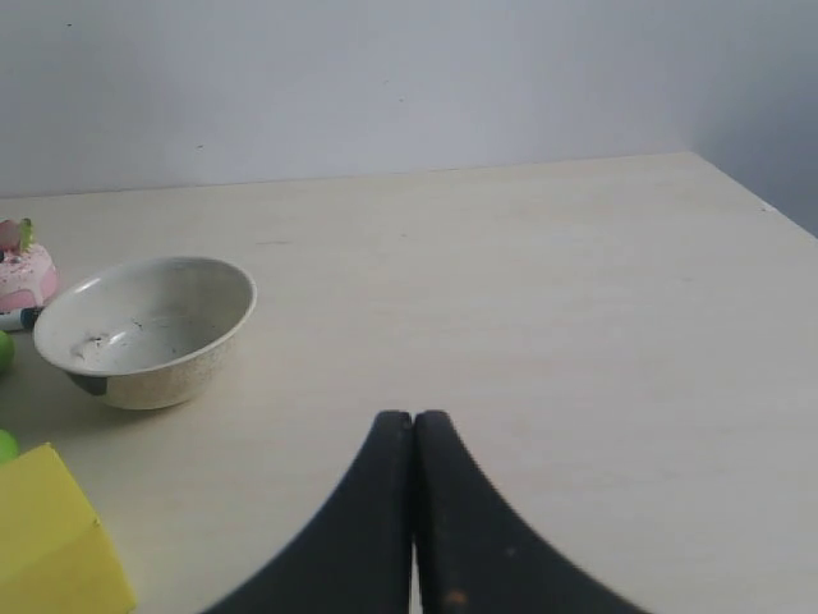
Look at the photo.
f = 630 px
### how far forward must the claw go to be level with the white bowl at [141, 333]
29.3 cm.

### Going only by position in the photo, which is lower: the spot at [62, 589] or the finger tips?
The spot at [62, 589].

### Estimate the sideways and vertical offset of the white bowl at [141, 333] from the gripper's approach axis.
Left by 17.9 cm and down by 10.9 cm.

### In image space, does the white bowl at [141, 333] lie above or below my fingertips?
Above.

